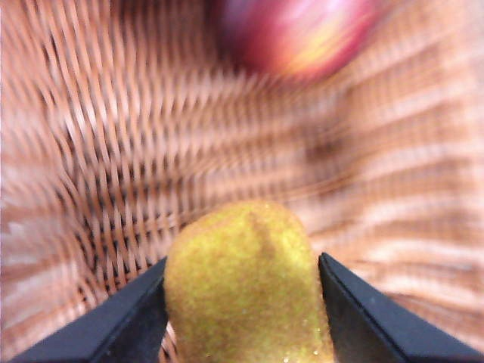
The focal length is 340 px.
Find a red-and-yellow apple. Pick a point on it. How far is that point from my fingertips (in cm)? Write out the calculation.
Where the fingertips would meet: at (250, 264), depth ≈ 12.3 cm
Red-and-yellow apple: at (299, 34), depth ≈ 11.4 cm
Ahead = object depth - fingertip depth = 11.4 - 12.3 = -0.9 cm
Right of the fingertips ≈ 1.6 cm
Down from the fingertips ≈ -7.8 cm
Total distance = sqrt(ahead^2 + right^2 + down^2) = sqrt((-0.9)^2 + 1.6^2 + (-7.8)^2) = 8.0 cm
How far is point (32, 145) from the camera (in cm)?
14.5
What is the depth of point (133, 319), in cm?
8.7
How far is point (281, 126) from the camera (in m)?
0.169
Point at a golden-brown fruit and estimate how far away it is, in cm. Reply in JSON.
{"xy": [246, 283], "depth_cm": 9.6}
